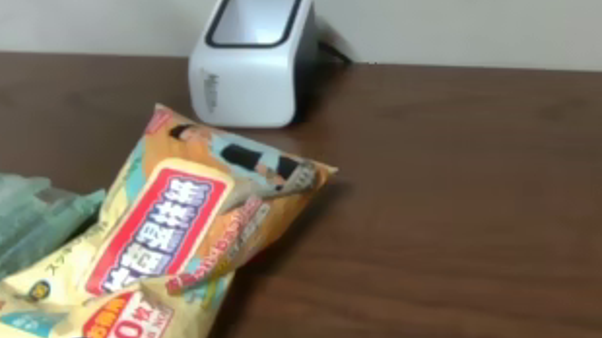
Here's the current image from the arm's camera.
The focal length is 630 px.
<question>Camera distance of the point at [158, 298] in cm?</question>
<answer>Close to 30.8 centimeters.</answer>
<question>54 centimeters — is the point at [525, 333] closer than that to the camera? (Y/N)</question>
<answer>Y</answer>
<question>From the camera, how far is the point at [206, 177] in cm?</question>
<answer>Around 36.9 centimeters.</answer>
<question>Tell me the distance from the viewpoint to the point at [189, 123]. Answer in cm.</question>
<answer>41.4 centimeters or so.</answer>
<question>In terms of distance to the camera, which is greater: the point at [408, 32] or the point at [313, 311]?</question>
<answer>The point at [408, 32], it's more distant.</answer>
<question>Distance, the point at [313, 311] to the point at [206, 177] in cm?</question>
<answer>9.6 centimeters or so.</answer>
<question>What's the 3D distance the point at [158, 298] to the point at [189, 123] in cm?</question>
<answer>roughly 13.8 centimeters</answer>
